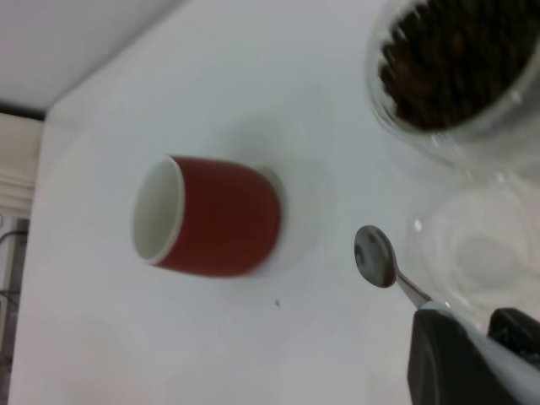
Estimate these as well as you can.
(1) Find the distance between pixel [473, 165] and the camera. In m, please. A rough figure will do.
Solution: about 0.28 m
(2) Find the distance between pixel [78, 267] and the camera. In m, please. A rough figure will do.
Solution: about 0.71 m
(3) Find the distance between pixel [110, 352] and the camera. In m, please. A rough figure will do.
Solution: about 0.59 m
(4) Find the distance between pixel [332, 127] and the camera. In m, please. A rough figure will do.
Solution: about 0.37 m
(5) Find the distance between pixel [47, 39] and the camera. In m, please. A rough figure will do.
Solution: about 0.71 m
